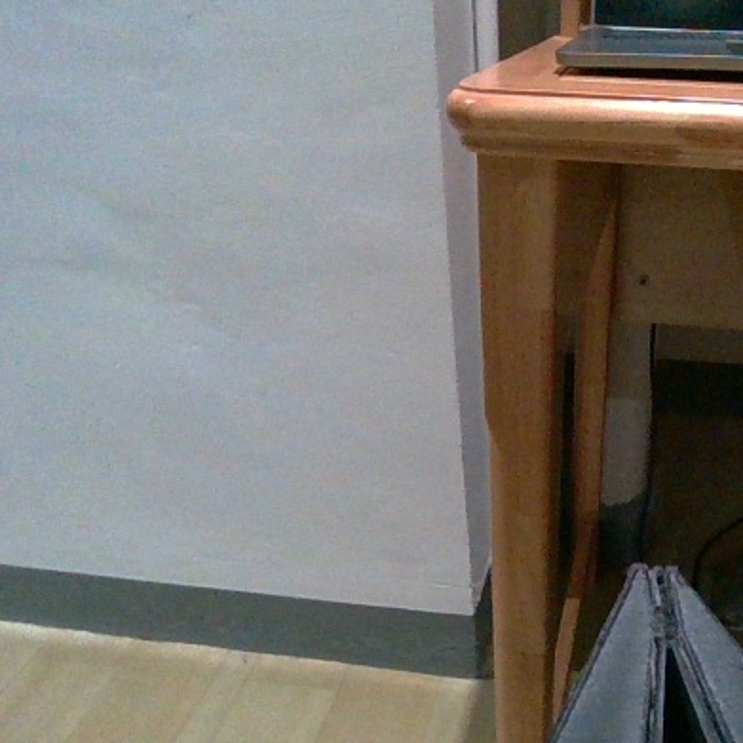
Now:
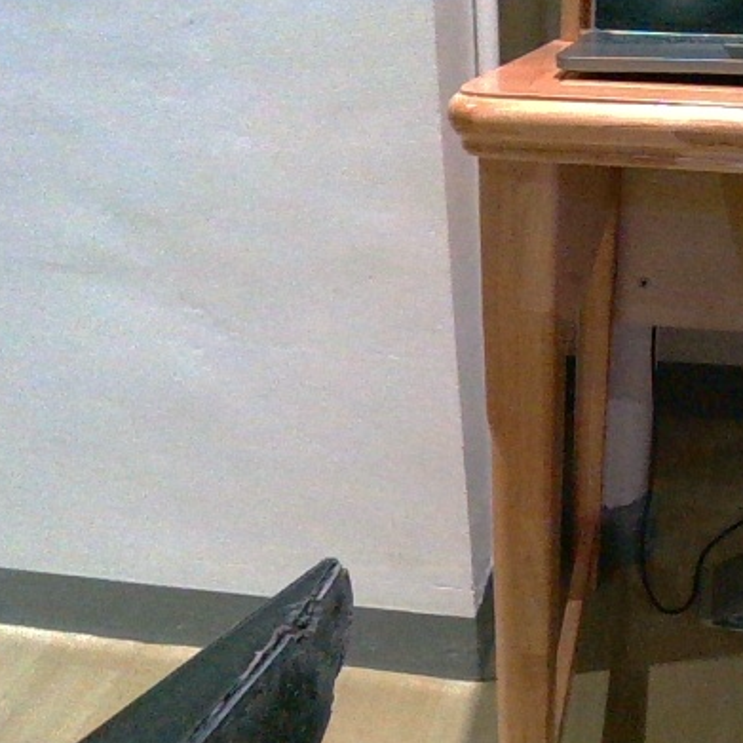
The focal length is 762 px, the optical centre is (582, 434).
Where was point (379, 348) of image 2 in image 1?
[377, 345]
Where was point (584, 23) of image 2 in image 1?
[584, 19]
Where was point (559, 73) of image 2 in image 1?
[559, 68]
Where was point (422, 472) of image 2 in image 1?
[421, 469]
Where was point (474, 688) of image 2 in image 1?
[472, 686]
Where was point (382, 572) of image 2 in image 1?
[381, 570]
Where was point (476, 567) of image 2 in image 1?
[474, 565]
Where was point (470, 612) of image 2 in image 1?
[468, 610]
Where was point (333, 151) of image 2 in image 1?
[332, 146]
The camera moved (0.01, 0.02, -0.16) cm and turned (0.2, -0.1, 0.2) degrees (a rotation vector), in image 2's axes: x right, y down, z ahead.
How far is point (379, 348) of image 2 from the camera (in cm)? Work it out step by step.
In image 1: (377, 345)
Lens distortion: small
Corrected for the turn = (377, 345) rotated by (-0.2, 0.1, -0.2) degrees = (378, 348)
Shift in x = 378 - 379 = -1 px, too small to triangulate
Depth ≈ 70.5 cm
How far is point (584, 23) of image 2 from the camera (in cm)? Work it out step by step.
In image 1: (584, 19)
Lens distortion: small
Corrected for the turn = (584, 19) rotated by (-0.2, 0.1, -0.2) degrees = (584, 22)
Shift in y = 22 - 23 = -1 px, too small to triangulate
Depth ≈ 54.5 cm
